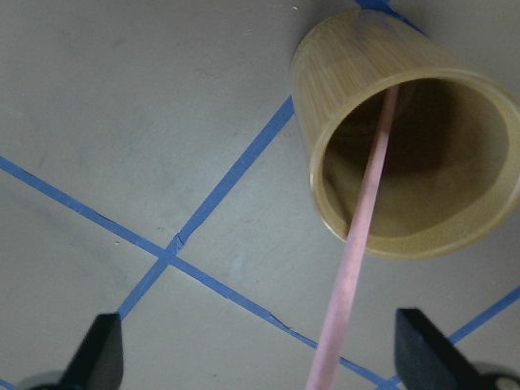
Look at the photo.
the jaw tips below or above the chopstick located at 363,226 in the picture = below
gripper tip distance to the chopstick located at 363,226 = 2.3 inches
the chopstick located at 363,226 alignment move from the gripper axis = right: 1.8 inches and up: 1.1 inches
